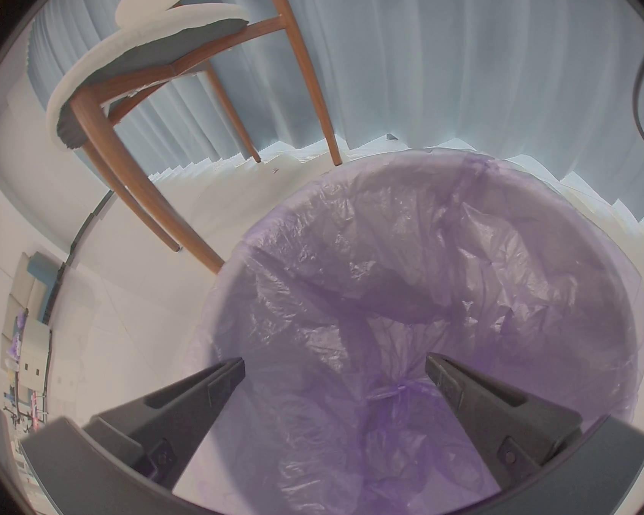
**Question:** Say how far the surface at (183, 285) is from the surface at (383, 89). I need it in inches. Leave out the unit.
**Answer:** 28.6

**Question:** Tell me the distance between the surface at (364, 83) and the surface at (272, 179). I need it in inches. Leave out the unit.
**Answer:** 15.1

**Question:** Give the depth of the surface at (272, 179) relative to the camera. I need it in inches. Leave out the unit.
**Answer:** 23.9

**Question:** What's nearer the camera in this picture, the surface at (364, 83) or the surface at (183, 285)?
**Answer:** surface at (364, 83)

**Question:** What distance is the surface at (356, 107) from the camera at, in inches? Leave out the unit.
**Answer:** 16.9

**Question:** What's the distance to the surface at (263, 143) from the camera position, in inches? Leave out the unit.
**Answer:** 26.0

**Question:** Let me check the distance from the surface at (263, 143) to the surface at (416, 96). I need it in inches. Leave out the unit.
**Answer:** 21.2

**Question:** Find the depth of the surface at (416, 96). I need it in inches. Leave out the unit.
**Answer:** 13.1

